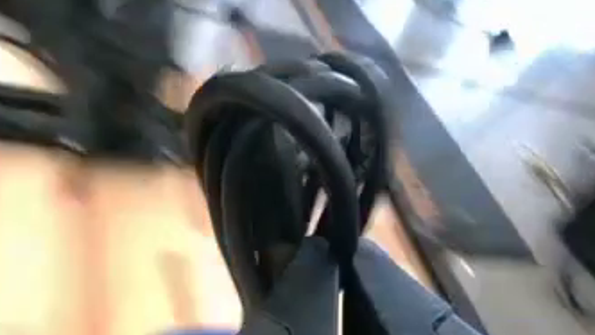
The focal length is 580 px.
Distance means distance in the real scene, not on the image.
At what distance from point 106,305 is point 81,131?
0.198m

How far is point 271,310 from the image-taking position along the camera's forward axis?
75 mm

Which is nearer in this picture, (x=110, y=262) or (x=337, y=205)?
(x=337, y=205)

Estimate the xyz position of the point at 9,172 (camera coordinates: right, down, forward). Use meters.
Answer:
(-0.275, 0.005, 0.550)

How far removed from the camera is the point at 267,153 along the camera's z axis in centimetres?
12.0

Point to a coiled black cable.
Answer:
(287, 156)

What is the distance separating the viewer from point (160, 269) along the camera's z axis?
0.543 m

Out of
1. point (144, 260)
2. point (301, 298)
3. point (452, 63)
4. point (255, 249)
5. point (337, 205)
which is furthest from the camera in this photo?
point (452, 63)

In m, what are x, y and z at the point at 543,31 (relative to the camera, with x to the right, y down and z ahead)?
(1.912, -1.060, 4.556)

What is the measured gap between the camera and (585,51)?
4707 mm

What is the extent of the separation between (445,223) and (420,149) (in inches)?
17.67

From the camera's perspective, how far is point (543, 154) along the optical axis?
10.141 ft

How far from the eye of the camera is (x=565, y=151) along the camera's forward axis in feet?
10.574

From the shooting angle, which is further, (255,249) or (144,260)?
(144,260)

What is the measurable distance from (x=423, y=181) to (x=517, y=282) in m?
0.529

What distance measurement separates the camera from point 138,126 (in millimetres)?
623

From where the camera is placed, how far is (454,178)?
2.535m
